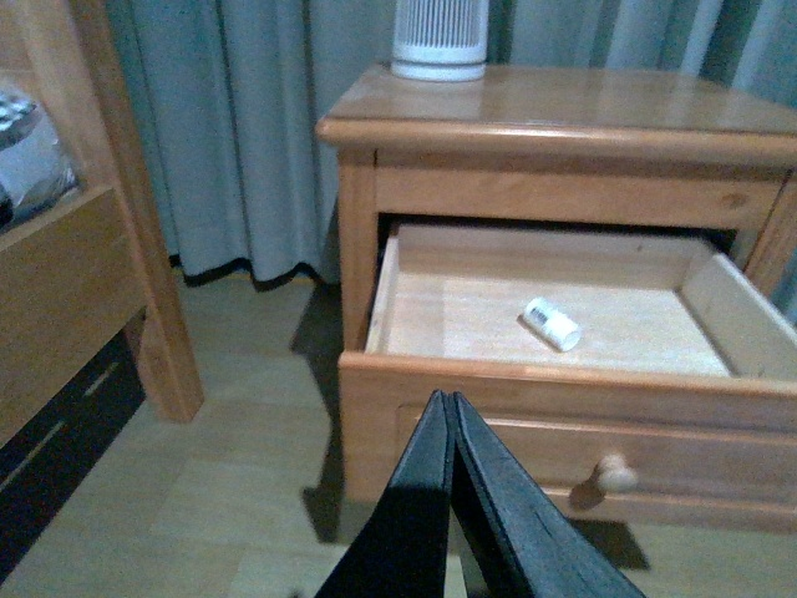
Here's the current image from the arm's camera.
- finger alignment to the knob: right by 0.129 metres, then down by 0.180 metres
